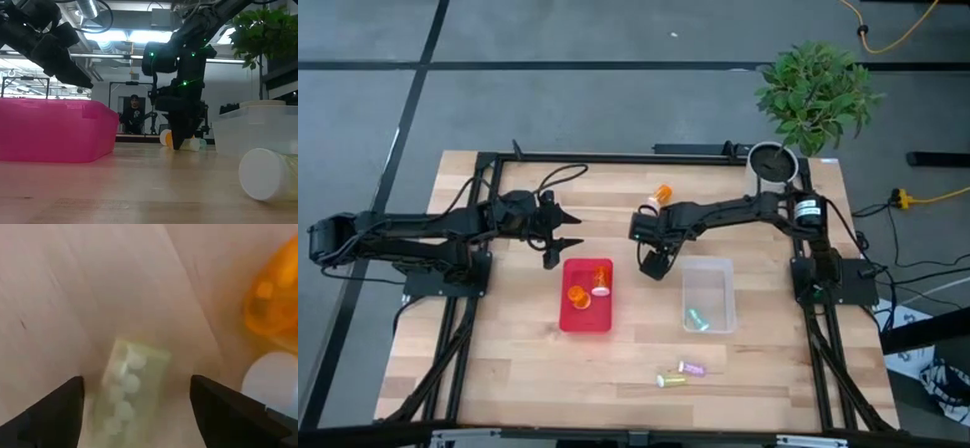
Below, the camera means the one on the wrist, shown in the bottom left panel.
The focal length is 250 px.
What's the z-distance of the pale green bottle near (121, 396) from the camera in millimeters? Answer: about 106 mm
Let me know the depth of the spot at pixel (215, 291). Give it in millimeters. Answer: about 106 mm
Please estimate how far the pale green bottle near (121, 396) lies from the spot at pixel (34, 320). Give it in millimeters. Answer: about 48 mm
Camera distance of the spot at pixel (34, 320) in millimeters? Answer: about 95 mm
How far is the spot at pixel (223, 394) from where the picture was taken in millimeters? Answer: about 87 mm
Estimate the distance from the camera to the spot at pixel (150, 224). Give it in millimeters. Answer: about 98 mm
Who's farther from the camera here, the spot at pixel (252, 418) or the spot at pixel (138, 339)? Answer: the spot at pixel (138, 339)
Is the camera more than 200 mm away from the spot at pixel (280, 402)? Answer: no
